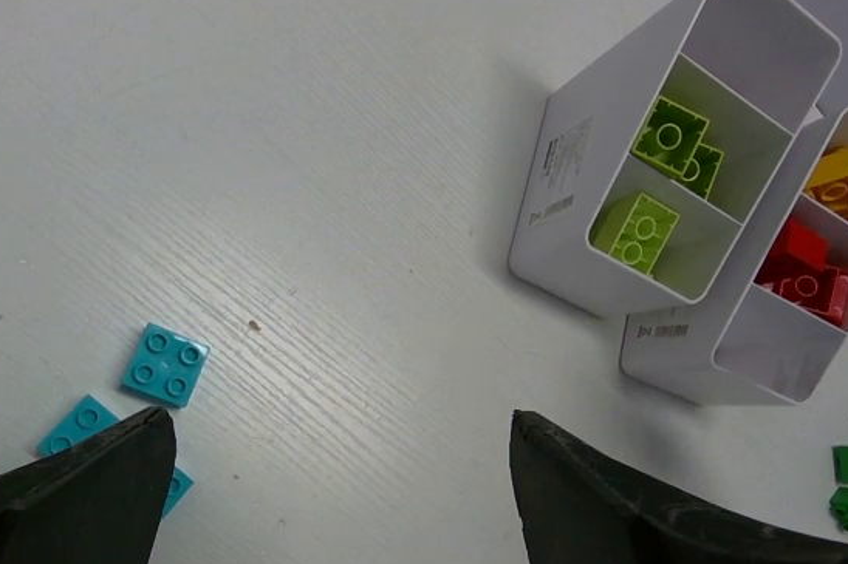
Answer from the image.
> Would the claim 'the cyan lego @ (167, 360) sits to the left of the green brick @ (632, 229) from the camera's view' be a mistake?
No.
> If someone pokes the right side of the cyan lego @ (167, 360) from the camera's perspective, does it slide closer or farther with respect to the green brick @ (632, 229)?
Farther.
